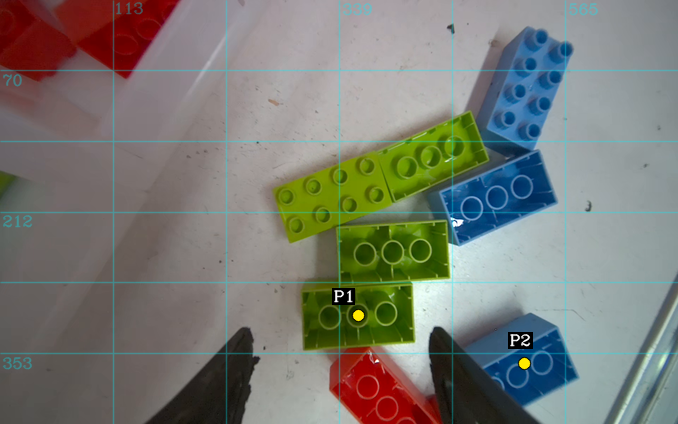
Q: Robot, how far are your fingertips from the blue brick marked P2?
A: Around 0.124 m to the blue brick marked P2.
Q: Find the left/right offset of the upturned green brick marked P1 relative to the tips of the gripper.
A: It's 0.011 m to the right.
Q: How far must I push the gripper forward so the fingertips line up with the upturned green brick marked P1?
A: 0.037 m ahead.
